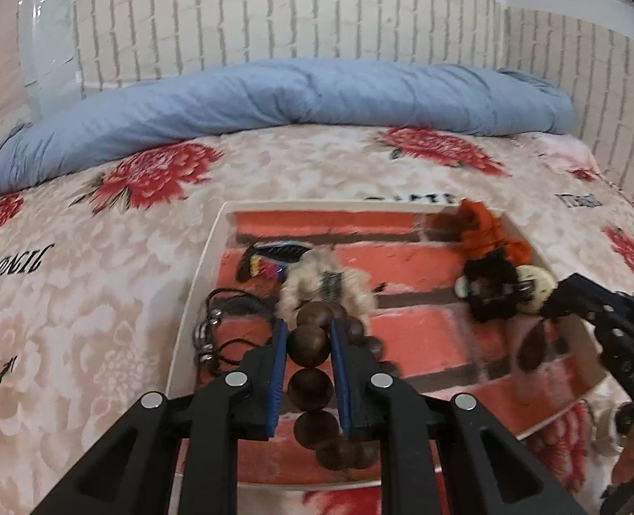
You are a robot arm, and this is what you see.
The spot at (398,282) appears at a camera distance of 235 millimetres.
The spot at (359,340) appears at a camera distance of 148 millimetres.
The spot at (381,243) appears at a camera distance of 274 millimetres.
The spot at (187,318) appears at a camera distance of 162 millimetres.
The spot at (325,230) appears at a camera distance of 283 millimetres.
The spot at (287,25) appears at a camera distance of 703 millimetres.
